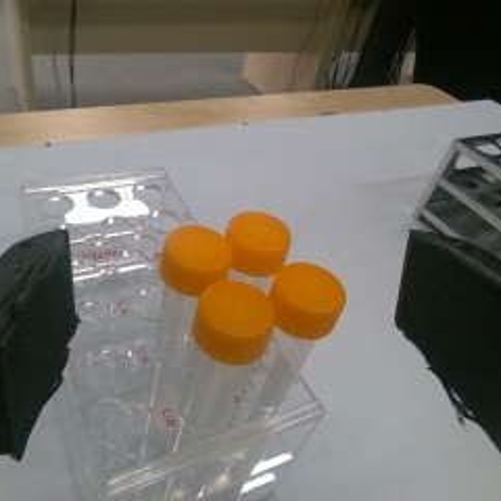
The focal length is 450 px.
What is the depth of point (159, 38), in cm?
152.8
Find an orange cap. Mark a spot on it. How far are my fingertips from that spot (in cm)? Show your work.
Where the fingertips would meet: at (230, 258), depth: about 11.2 cm
Orange cap: at (234, 309), depth: about 11.7 cm
Forward = object depth - fingertip depth = 11.7 - 11.2 = 0.5 cm
Right of the fingertips: about 0.2 cm
Down from the fingertips: about 1.3 cm
Straight-line distance = sqrt(forward^2 + right^2 + down^2) = sqrt(0.5^2 + 0.2^2 + 1.3^2) = 1.4 cm
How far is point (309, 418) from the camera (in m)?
0.155
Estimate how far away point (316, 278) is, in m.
0.130
